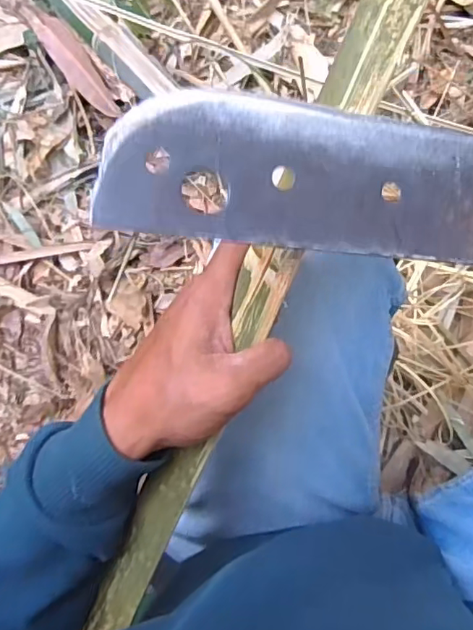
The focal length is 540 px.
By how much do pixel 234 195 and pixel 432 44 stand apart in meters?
1.092

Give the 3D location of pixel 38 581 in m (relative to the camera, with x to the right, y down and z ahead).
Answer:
(-0.096, 0.131, 0.335)

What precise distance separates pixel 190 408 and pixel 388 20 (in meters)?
0.210

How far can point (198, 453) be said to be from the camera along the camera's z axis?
32.8 cm

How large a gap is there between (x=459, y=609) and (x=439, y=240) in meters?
0.259

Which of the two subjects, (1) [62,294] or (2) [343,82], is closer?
(2) [343,82]

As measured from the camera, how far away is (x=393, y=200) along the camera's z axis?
0.239 meters

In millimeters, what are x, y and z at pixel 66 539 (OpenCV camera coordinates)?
(-83, 111, 332)

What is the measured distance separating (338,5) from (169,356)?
1067 mm

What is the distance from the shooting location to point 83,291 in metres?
0.859

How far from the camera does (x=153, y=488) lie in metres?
0.351

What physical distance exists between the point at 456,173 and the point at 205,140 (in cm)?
12.3

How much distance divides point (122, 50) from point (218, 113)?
75.5 cm

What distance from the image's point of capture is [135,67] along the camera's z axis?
860 mm

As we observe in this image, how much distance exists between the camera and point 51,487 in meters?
0.322

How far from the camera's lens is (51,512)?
0.320 meters

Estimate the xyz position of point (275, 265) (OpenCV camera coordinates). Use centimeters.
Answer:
(2.3, -2.9, 28.0)

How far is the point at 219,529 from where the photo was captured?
1.545ft

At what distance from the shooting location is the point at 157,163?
0.221m
